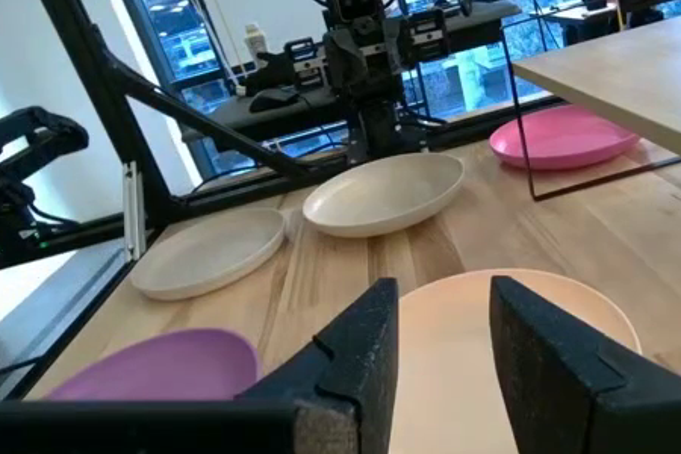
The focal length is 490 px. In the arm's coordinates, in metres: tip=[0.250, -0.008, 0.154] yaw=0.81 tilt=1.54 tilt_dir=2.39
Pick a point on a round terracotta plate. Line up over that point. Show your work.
Round terracotta plate: at (453, 441)
Spot straight below the gripper: below the image
Gap right in the image ≈ -0.022 m
Gap up in the image ≈ 0.116 m
Image right, in the arm's axes = (cos(yaw), sin(yaw)) = (cos(0.81), sin(0.81)) = (0.689, 0.724)
Image up, in the arm's axes = (-sin(yaw), cos(yaw)) = (-0.724, 0.689)
Move = gap right · image right + gap up · image up = -0.022 · (0.689, 0.724) + 0.116 · (-0.724, 0.689) = (-0.099, 0.064) m
New position = tip + move = (0.250, -0.008) + (-0.099, 0.064) = (0.151, 0.056) m
Distance to move = √((-0.099)² + 0.064²) = 0.118 m
Lined up before the move (within 0.02 m)? 0.118 ≥ 0.02, so no
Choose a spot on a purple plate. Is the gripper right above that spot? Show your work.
Purple plate: at (194, 363)
Spot straight below the gripper: below the image
Gap right in the image ≈ -0.227 m
Gap up in the image ≈ 0.230 m
Image right, in the arm's axes = (cos(yaw), sin(yaw)) = (cos(0.81), sin(0.81)) = (0.689, 0.724)
Image up, in the arm's axes = (-sin(yaw), cos(yaw)) = (-0.724, 0.689)
Move = gap right · image right + gap up · image up = -0.227 · (0.689, 0.724) + 0.230 · (-0.724, 0.689) = (-0.323, -0.006) m
New position = tip + move = (0.250, -0.008) + (-0.323, -0.006) = (-0.073, -0.014) m
Distance to move = √((-0.323)² + (-0.006)²) = 0.323 m
Lined up (within 0.02 m)? 0.323 ≥ 0.02, so no
